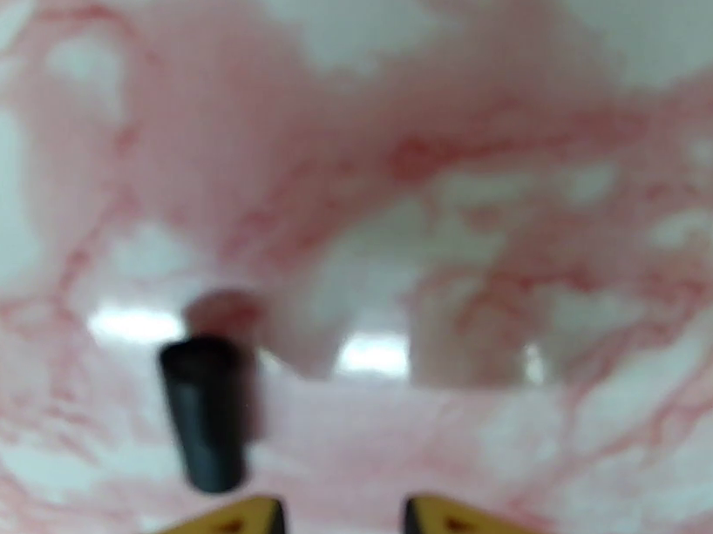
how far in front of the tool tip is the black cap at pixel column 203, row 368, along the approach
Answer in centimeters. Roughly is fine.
Roughly 2 cm
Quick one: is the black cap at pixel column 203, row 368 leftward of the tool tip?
Yes
